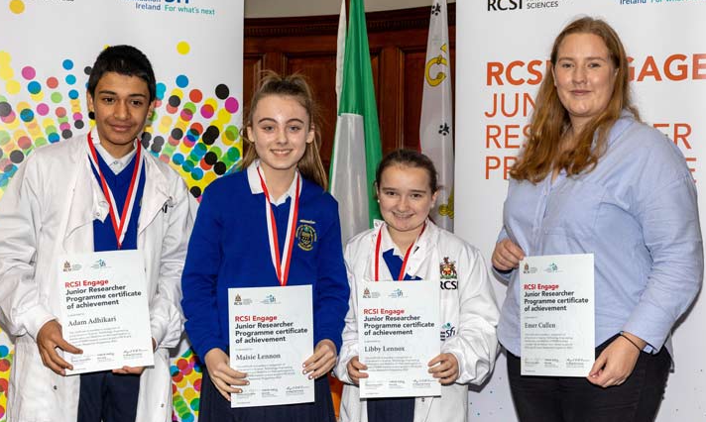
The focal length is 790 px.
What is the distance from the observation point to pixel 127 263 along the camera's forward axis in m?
2.79

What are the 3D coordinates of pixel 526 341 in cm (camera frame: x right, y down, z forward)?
(56, 42, 256)

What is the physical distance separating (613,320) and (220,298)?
131cm

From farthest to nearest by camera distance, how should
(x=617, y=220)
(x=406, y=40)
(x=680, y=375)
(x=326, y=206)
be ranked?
(x=406, y=40), (x=680, y=375), (x=326, y=206), (x=617, y=220)

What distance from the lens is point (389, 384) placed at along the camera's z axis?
2.87 metres

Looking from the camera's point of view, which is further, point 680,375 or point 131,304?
point 680,375

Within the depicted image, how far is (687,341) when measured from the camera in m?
3.55

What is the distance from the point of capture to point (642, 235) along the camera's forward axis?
2.43 meters

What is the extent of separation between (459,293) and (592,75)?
996 mm

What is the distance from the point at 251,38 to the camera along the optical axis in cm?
709

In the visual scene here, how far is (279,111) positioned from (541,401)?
4.44 feet

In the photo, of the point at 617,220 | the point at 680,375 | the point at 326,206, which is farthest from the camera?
the point at 680,375

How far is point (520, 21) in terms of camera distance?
3855 mm

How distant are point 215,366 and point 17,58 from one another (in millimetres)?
1878

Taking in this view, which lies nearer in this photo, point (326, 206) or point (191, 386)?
point (326, 206)

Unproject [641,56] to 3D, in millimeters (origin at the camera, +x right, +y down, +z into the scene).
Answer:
(1319, -706, 3653)

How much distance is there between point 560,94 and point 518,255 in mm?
554

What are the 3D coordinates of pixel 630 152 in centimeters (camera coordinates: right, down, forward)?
(84, -18, 241)

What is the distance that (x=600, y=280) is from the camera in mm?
2449

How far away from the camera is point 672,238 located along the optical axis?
7.60 feet

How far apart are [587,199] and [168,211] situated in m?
1.56

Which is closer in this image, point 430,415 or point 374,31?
point 430,415

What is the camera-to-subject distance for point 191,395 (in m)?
3.98
